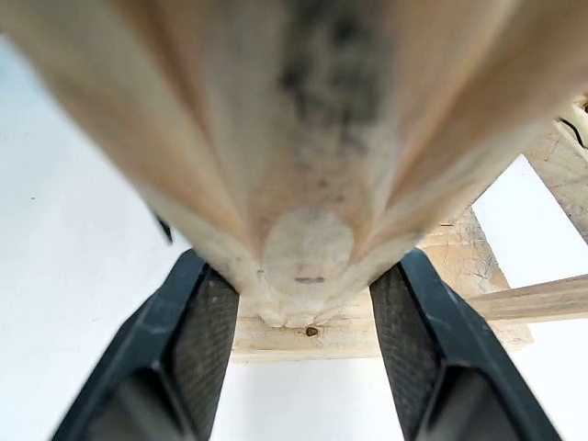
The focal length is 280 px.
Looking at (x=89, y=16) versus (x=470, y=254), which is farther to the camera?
(x=470, y=254)

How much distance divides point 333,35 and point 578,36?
0.033 m

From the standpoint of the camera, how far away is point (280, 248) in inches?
2.33

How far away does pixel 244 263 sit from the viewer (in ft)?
0.215

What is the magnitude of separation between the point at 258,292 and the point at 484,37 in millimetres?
73

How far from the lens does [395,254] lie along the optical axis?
0.219 ft

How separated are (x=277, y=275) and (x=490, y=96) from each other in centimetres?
5.3

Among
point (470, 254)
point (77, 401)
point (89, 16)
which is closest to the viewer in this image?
point (89, 16)

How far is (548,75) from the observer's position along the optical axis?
3.9 cm

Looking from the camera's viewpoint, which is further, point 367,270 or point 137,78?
point 367,270

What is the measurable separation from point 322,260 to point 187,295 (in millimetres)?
31

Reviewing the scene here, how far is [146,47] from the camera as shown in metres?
0.036

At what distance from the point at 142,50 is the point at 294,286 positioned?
2.24 inches

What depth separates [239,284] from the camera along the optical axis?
77mm

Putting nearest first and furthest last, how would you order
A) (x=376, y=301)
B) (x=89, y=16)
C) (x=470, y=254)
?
(x=89, y=16)
(x=376, y=301)
(x=470, y=254)

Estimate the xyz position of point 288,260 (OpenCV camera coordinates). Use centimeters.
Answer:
(-0.3, 0.7, 6.3)

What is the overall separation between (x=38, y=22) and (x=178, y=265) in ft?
0.160

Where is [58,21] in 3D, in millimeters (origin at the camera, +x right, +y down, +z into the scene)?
(-30, -26, 34)

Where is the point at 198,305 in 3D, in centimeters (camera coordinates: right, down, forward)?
(-2.2, 1.7, 6.1)

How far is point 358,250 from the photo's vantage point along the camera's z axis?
62 mm

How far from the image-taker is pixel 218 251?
6.2 centimetres

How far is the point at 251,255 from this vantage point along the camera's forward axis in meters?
0.063

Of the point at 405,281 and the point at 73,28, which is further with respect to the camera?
the point at 405,281
